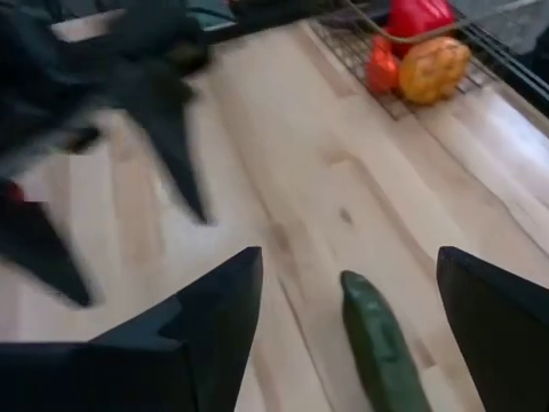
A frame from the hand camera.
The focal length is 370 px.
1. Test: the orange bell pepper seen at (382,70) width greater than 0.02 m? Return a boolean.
True
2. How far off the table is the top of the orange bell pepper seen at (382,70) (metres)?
Around 0.040 m.
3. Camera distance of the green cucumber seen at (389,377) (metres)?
Around 0.252 m.
